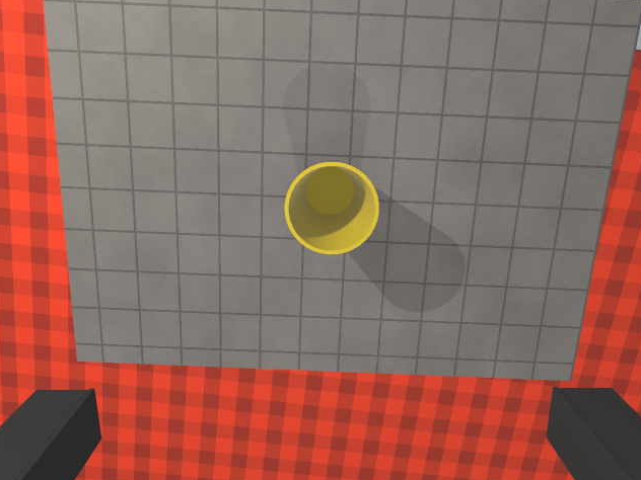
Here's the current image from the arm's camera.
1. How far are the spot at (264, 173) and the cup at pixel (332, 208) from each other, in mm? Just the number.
70
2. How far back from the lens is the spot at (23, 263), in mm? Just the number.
479
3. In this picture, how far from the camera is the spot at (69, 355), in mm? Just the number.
505
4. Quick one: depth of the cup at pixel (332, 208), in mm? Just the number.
460
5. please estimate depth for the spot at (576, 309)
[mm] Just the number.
489
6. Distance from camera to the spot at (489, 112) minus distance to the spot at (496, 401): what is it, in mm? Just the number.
-75
